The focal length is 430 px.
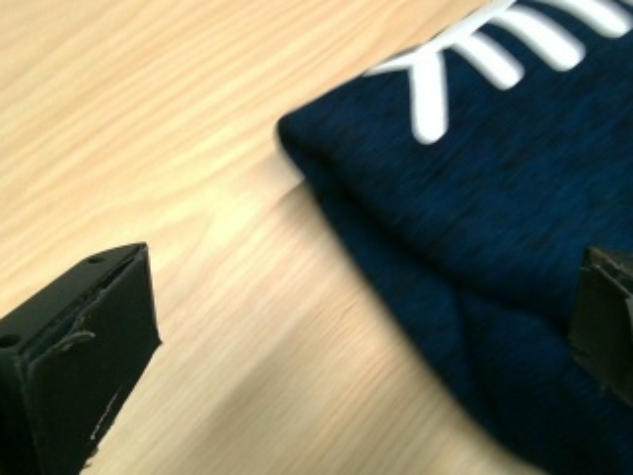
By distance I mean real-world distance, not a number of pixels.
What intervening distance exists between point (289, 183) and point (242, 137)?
30mm

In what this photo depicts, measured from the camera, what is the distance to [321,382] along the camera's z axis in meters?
0.129

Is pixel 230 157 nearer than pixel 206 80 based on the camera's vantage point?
Yes

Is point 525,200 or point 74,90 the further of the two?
point 74,90

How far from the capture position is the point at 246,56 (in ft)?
0.651

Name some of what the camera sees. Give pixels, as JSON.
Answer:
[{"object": "navy cloth", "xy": [556, 179]}]

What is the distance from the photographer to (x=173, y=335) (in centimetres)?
13.5

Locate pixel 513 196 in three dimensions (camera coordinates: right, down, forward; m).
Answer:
(0.061, -0.013, 0.132)

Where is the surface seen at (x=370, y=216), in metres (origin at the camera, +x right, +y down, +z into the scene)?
(0.019, -0.007, 0.148)

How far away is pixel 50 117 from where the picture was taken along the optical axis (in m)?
0.177

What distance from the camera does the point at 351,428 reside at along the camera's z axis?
123mm

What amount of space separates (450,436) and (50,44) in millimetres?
231

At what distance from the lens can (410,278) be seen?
0.455ft

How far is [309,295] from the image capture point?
0.142 m

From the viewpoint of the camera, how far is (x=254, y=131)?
0.176 metres

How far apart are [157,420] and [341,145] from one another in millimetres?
99

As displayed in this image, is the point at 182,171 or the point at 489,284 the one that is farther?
the point at 182,171

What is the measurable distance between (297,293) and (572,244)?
82 millimetres
